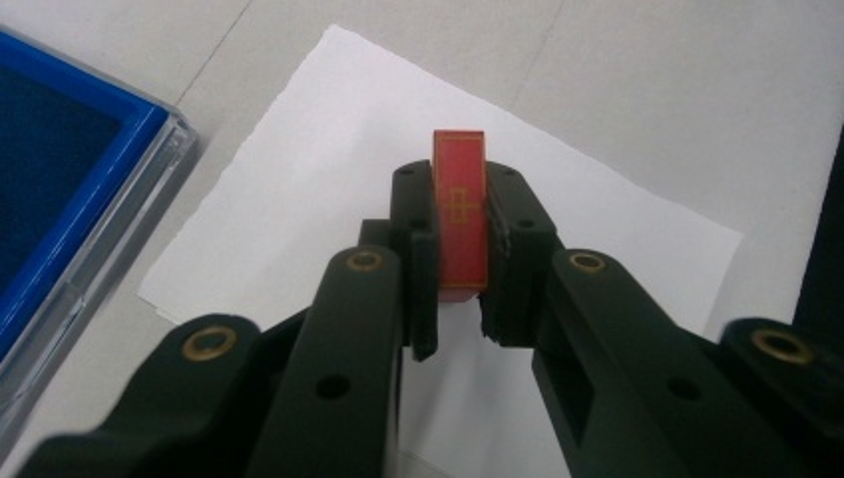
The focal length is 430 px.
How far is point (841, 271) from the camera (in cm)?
13.9
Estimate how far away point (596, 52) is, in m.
0.15
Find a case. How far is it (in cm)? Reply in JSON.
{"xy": [60, 200], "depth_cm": 10.7}
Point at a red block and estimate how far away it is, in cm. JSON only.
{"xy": [458, 214], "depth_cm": 9.9}
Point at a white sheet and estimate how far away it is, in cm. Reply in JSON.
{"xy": [299, 200], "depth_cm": 12.7}
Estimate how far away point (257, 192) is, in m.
0.13
